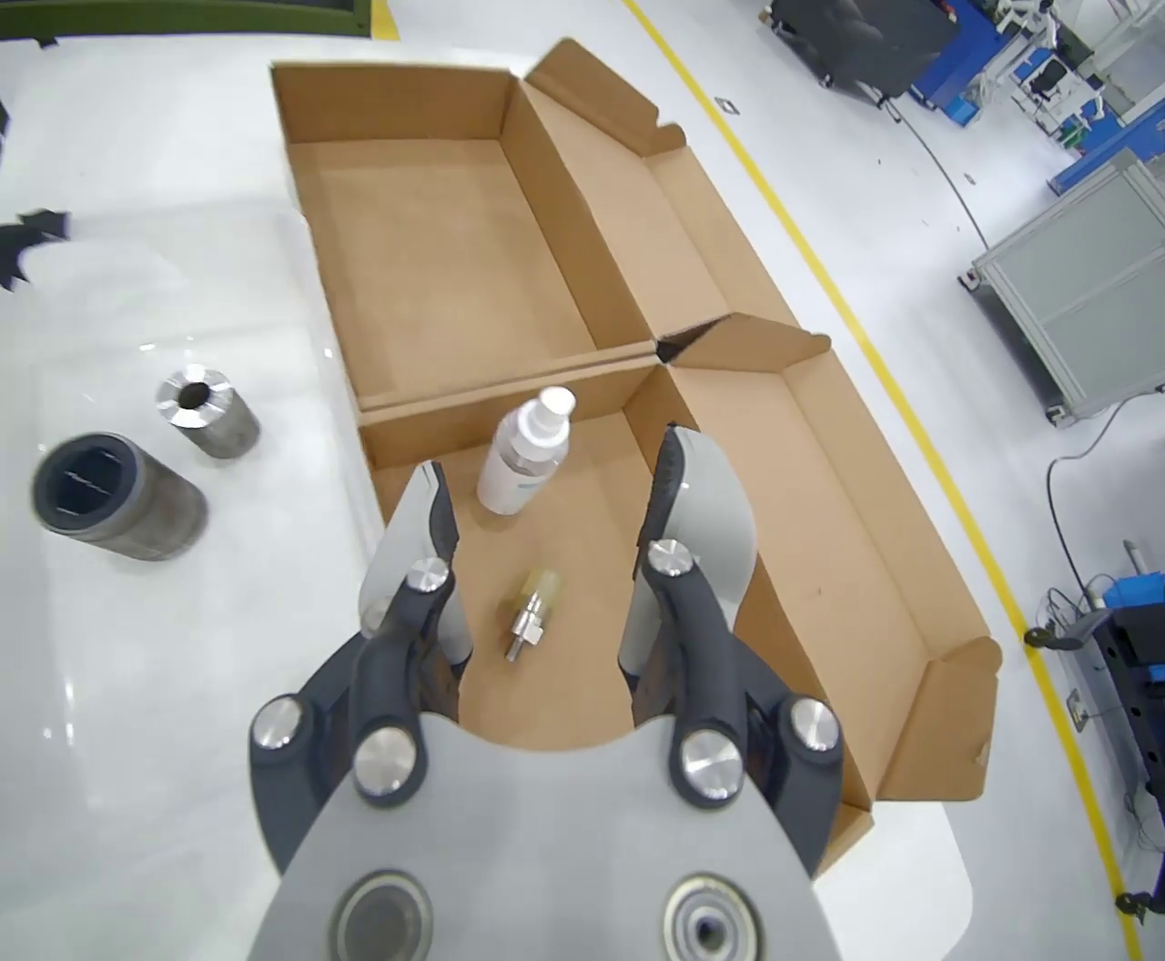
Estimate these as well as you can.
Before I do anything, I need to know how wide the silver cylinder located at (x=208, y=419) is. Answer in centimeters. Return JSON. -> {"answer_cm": 3.8}
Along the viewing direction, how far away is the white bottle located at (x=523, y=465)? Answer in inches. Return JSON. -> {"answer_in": 9.0}
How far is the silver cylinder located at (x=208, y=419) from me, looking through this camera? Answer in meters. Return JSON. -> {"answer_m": 0.233}
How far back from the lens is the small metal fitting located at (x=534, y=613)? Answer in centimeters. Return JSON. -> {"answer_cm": 27.9}
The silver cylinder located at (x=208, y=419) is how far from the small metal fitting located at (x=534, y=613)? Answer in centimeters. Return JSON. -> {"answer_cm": 21.9}
